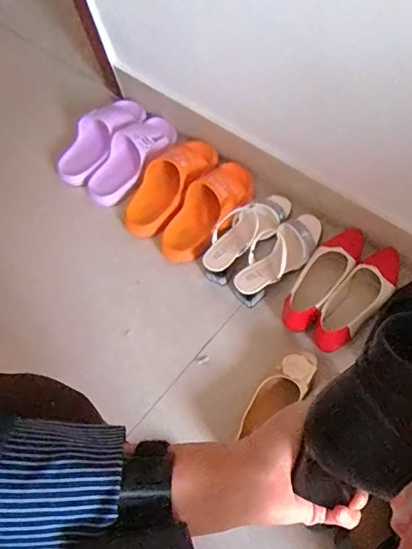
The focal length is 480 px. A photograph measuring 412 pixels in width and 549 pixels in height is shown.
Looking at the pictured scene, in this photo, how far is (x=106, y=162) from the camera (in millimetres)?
1136

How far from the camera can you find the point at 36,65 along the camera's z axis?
135.4 cm

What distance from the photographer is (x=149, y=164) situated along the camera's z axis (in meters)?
1.099

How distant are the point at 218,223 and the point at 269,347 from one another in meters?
0.263

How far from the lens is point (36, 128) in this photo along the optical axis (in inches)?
54.13

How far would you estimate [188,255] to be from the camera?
100.5cm

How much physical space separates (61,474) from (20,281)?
51.15 inches

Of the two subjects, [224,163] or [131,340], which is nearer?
[131,340]

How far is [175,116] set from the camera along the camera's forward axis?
1258 mm

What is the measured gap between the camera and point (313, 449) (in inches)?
12.15

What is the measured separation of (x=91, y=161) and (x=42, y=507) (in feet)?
3.056

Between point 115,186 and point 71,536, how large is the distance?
89.1 cm

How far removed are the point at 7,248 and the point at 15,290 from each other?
0.138 meters

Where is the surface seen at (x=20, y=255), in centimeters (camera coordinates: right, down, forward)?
(-50.4, -3.2, 149.0)

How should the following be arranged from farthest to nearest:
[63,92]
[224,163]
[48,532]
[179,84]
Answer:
[63,92] → [179,84] → [224,163] → [48,532]

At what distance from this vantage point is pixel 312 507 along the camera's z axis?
32.8 cm

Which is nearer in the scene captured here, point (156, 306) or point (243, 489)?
point (243, 489)

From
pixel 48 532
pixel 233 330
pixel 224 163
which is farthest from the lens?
pixel 224 163

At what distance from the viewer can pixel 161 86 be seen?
1.227m

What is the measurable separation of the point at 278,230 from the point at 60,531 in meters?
0.769

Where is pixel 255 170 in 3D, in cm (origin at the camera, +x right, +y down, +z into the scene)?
(12.5, -22.9, 119.5)

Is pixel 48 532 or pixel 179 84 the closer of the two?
pixel 48 532

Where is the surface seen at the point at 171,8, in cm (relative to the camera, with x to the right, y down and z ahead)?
(-5.3, -50.7, 110.6)
